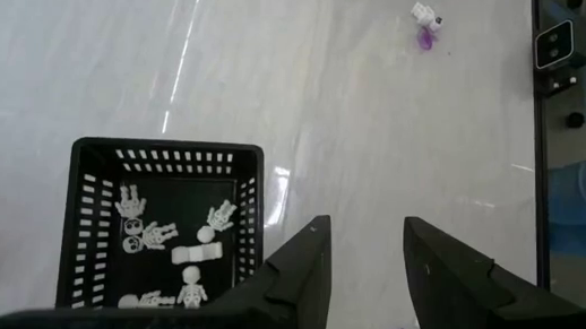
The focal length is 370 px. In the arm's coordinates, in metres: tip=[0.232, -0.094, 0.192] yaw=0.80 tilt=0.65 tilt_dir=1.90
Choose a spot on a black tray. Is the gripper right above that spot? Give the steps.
Black tray: pixel (84, 188)
Where the gripper would land: (268, 244)
Gap right in the picture ≈ -0.119 m
Gap up in the picture ≈ 0.032 m
Picture right, in the arm's axes = (cos(yaw), sin(yaw)) = (cos(0.80), sin(0.80)) = (0.697, 0.717)
Picture up, in the arm's axes = (-sin(yaw), cos(yaw)) = (-0.717, 0.697)
Move = gap right × picture right + gap up × picture up = -0.119 × (0.697, 0.717) + 0.032 × (-0.717, 0.697) = (-0.106, -0.063) m
New position = tip + move = (0.232, -0.094) + (-0.106, -0.063) = (0.126, -0.157) m
Length of the move = √((-0.106)² + (-0.063)²) = 0.123 m
Lined up (within 0.02 m)? 0.123 ≥ 0.02, so no
